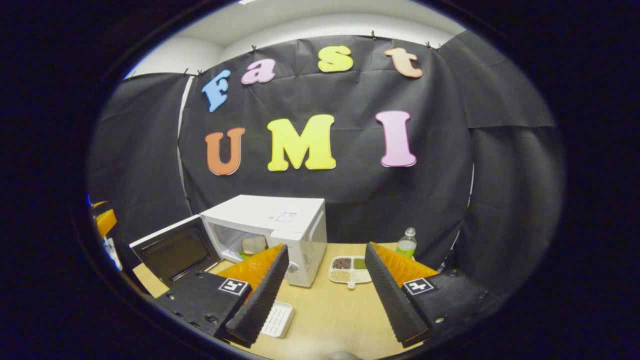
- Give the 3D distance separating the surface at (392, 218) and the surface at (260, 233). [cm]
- 62 centimeters.
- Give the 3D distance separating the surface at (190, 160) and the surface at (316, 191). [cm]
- 103 centimeters.
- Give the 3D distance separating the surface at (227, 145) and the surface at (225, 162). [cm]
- 12 centimeters.
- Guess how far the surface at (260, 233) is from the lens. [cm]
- 39 centimeters.
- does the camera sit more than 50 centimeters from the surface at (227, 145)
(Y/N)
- Y.
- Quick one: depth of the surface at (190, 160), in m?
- 0.91 meters.
